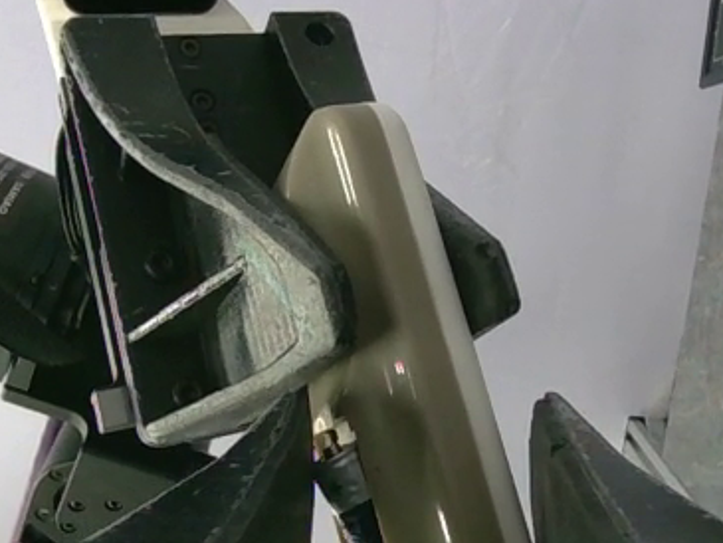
camera depth of pixel (x=662, y=211):
27.4 in
camera depth of pixel (x=407, y=500):
5.2 in
sensor-to-pixel (x=686, y=155) distance:
27.0 in
range to pixel (x=44, y=260):
11.1 in
